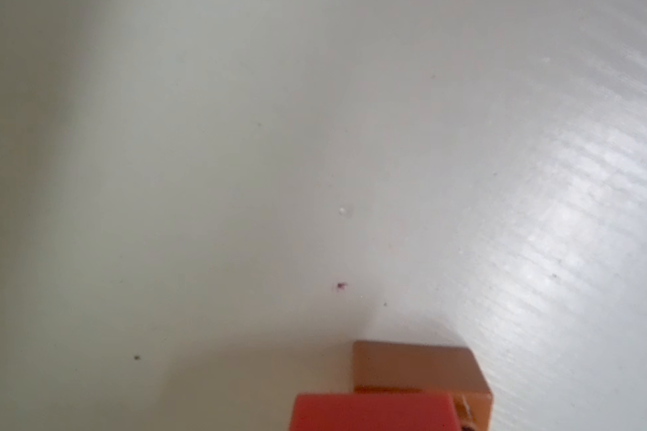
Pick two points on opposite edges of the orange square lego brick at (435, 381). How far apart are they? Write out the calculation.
True size: about 3.5 cm
Opposite edges: (355, 342), (491, 409)
Size in the image = sqrt((491 - 355)^2 + (409 - 342)^2) = 152 px
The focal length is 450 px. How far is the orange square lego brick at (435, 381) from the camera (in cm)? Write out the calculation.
Depth = focal length * true size / size in the image = 450 * 3.5 / 152 = 10.4 cm
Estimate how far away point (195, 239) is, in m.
0.10
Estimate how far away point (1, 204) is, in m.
0.10
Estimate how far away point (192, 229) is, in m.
0.10
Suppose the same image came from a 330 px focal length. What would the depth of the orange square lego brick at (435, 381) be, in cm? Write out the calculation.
Depth = focal length * true size / size in the image = 330 * 3.5 / 152 = 7.6 cm
